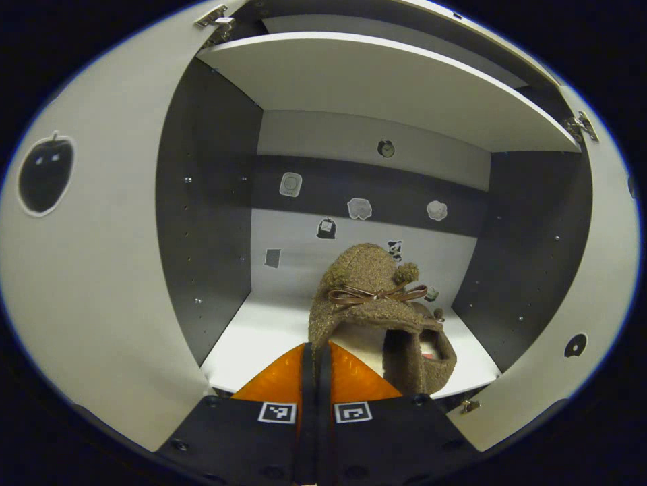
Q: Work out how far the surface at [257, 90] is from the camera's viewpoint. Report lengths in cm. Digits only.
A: 24.2
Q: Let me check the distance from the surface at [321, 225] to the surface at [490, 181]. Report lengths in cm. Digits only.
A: 43.1
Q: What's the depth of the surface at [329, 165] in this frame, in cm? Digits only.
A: 38.7
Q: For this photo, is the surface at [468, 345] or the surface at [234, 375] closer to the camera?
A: surface at [234, 375]
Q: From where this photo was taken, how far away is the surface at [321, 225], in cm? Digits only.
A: 42.8
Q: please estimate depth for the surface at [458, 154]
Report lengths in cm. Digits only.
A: 37.8
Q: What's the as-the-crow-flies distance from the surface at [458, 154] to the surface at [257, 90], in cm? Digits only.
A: 42.9
